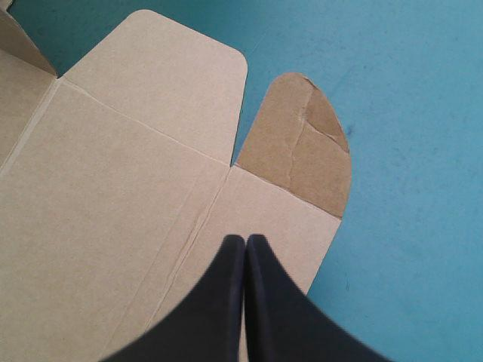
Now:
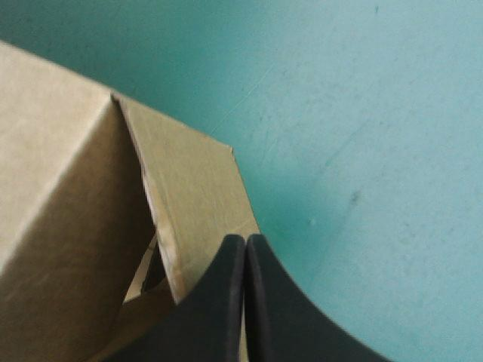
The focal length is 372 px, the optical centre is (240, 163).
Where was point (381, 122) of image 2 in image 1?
[365, 66]
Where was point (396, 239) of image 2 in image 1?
[389, 162]
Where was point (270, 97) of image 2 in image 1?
[268, 54]
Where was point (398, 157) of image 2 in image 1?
[382, 94]
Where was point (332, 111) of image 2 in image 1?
[322, 61]
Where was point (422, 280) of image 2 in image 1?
[416, 196]
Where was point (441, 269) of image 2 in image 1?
[432, 184]
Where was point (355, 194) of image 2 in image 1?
[349, 128]
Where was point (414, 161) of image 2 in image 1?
[397, 96]
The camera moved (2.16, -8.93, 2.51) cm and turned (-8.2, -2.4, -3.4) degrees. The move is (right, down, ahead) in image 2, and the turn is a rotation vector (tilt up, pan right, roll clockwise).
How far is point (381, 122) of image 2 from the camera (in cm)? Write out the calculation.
In image 1: (365, 66)
Lens distortion: small
With the camera's turn undone = (365, 66) rotated by (8.2, 2.4, 3.4) degrees = (397, 13)
Shift in y = 13 - 122 = -109 px
Pixels from centre = 13 - 163 = -150 px
Depth = (focal length · move down - pixels from centre · move ahead) / shift = (372 · (-8.93) - (-150) · 2.51) / (-109) = (-3321.96 - (-376.5)) / (-109) = -2945.46 / (-109) = 27.0 cm
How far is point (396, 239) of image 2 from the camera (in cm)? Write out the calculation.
In image 1: (389, 162)
Lens distortion: small
With the camera's turn undone = (389, 162) rotated by (8.2, 2.4, 3.4) degrees = (410, 118)
Shift in y = 118 - 239 = -121 px
Pixels from centre = 118 - 163 = -45 px
Depth = (focal length · move down - pixels from centre · move ahead) / shift = (372 · (-8.93) - (-45) · 2.51) / (-121) = (-3321.96 - (-112.95)) / (-121) = -3209.01 / (-121) = 26.5 cm
